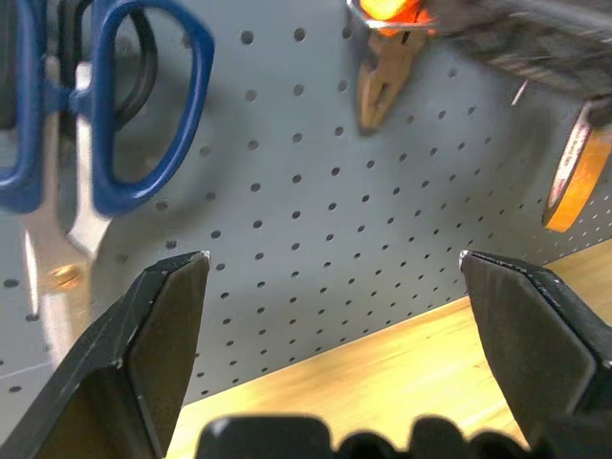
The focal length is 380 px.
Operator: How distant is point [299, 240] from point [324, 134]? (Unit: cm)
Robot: Somewhere around 7.2 cm.
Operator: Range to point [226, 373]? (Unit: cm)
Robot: It's about 28.9 cm away.
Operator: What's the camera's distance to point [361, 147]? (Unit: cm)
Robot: 22.8 cm, roughly.
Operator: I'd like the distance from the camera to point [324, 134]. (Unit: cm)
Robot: It's 21.1 cm away.
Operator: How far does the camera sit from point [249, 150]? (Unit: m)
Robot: It's roughly 0.196 m from the lens.
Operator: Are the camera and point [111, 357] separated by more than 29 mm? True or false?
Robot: True
